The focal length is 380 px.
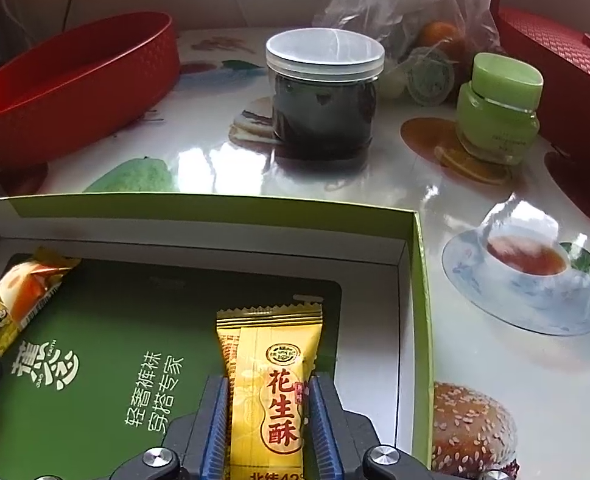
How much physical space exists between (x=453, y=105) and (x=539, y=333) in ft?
0.653

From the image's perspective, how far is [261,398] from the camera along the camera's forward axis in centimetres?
10.8

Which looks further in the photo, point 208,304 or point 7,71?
point 7,71

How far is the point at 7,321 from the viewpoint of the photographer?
5.14 inches

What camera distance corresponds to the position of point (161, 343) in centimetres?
14.4

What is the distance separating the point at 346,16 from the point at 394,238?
190 mm

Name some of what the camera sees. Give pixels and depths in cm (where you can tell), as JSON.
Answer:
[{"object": "yellow peanut candy packet", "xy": [273, 360], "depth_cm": 11.8}, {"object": "shallow white-and-green box", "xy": [205, 208], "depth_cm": 15.5}, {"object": "red basket", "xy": [582, 79]}, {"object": "dark jar", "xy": [324, 97], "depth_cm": 20.3}, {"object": "small green jar", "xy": [498, 111], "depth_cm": 19.9}, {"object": "long gold snack bar", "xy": [22, 292], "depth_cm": 14.0}]

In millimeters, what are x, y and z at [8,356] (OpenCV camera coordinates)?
(-139, 53, 136)

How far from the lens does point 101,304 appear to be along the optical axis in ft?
0.511

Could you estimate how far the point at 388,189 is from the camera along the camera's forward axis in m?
0.204

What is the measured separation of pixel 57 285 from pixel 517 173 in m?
0.283

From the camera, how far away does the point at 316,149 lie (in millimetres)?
225

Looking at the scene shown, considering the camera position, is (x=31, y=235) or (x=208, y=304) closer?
(x=208, y=304)

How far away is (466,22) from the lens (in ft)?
0.785

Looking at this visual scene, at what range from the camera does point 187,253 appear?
169 mm

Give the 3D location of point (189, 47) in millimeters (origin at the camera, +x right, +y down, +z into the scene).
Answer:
(-110, -215, 364)

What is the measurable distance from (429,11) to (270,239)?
230 mm

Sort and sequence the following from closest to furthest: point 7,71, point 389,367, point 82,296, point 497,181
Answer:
point 389,367 → point 82,296 → point 497,181 → point 7,71
